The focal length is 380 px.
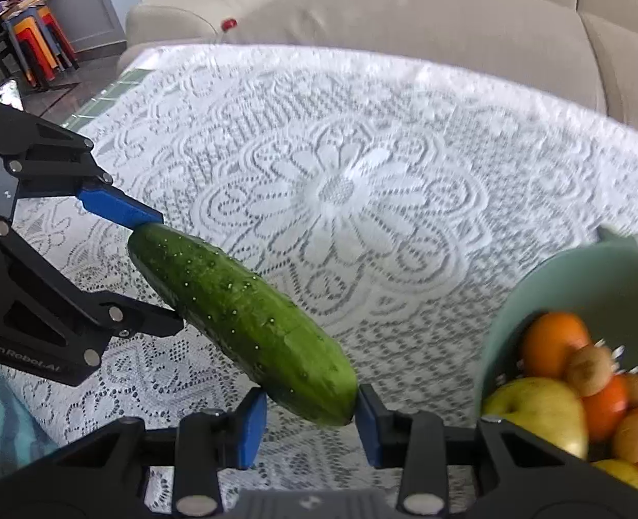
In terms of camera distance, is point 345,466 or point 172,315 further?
point 345,466

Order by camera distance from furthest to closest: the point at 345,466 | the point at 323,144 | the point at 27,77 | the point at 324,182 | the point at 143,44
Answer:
the point at 27,77 → the point at 143,44 → the point at 323,144 → the point at 324,182 → the point at 345,466

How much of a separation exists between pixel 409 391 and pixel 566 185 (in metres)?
0.256

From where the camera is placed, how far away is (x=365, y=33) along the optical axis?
0.562 m

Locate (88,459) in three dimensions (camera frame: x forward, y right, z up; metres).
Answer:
(0.063, -0.049, -0.041)

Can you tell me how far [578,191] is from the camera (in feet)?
1.012

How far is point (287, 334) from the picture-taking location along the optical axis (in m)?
0.132

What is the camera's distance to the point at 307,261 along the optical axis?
293 millimetres

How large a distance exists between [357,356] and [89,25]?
2765 millimetres

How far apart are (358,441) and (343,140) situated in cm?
28.1

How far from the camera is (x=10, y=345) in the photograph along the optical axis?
3.76 inches

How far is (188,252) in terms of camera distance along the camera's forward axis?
0.591 ft

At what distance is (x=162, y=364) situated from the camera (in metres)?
0.256

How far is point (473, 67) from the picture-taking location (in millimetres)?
477

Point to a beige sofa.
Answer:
(420, 10)

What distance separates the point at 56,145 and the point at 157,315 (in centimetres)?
10.9

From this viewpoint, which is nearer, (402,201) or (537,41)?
(402,201)

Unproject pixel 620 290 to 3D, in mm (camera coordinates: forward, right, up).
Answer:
(183, 184, -13)
